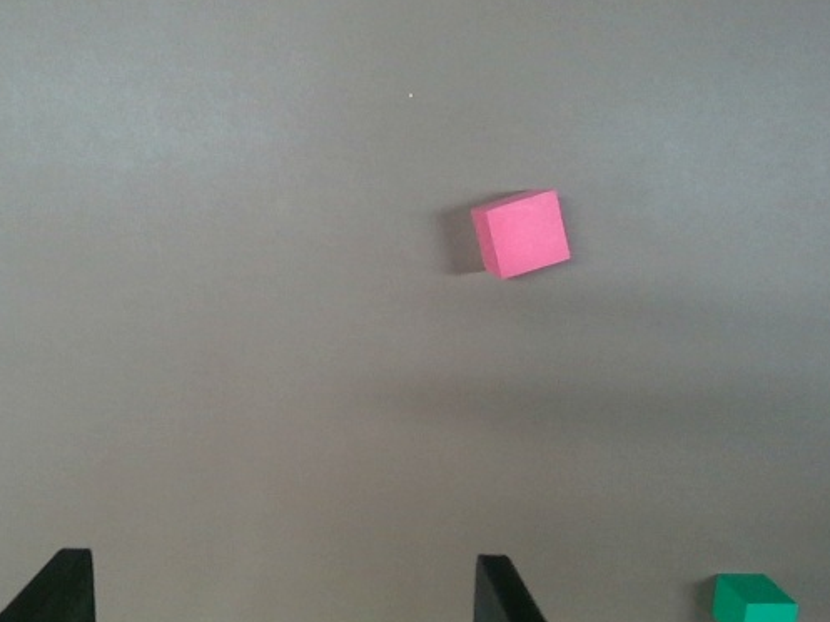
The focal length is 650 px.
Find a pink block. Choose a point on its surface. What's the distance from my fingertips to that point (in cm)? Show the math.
Where the fingertips would meet: at (285, 591), depth ≈ 16.4 cm
Pink block: at (518, 226), depth ≈ 53.3 cm
Ahead = object depth - fingertip depth = 53.3 - 16.4 = 36.9 cm
Right of the fingertips ≈ 16.9 cm
Down from the fingertips ≈ -16.1 cm
Distance = √(ahead² + right² + down²) = √(36.9² + 16.9² + (-16.1)²) = 43.7 cm
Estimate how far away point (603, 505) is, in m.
0.655
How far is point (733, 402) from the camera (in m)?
0.627
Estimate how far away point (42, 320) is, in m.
0.621
